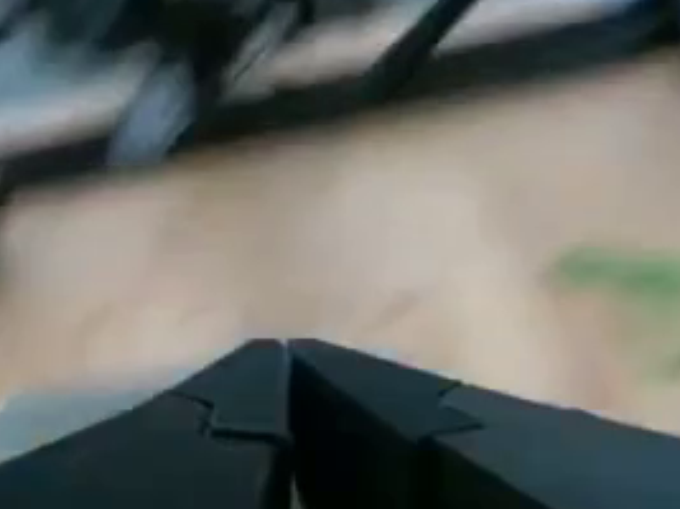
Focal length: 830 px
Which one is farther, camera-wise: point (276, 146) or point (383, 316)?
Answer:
Point (276, 146)
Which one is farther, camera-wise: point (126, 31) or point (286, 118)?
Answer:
Point (286, 118)
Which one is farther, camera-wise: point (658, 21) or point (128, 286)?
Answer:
Point (658, 21)
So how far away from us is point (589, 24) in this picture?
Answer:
68.6 cm
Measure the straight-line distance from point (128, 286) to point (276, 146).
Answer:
17.8 cm
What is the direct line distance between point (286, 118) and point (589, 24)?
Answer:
25.0 cm
